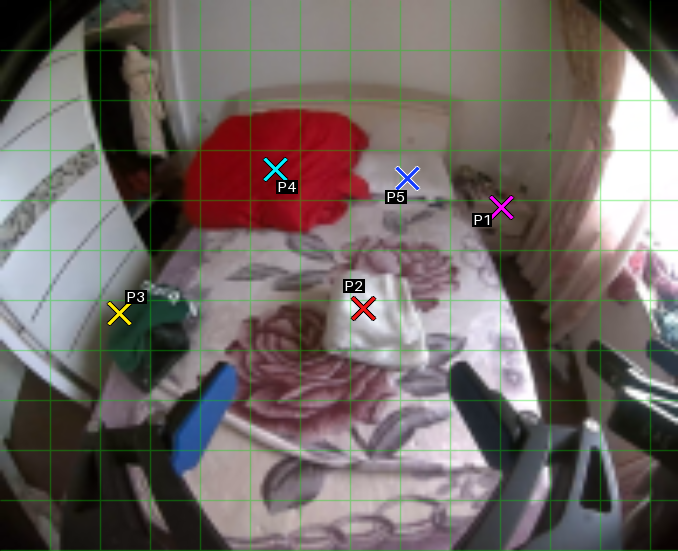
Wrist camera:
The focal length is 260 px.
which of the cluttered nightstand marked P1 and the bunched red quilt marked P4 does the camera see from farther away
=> cluttered nightstand
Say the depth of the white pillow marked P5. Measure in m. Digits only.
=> 1.70
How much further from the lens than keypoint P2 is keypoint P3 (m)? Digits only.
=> 0.46
